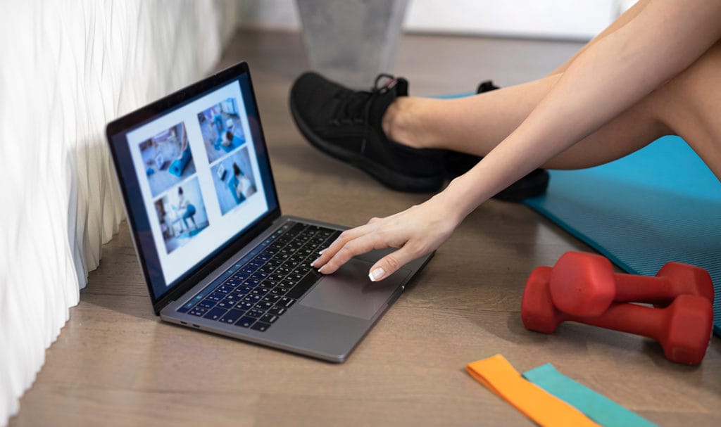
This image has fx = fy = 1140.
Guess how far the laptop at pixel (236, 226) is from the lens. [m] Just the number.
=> 1.37
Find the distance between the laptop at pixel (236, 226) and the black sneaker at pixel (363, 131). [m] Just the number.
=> 0.37
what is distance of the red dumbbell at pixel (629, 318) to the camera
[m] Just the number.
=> 1.24
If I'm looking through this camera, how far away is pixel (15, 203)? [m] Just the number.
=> 1.15
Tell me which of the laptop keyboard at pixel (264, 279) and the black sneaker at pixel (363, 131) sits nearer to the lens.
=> laptop keyboard
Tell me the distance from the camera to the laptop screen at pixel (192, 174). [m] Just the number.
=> 1.29
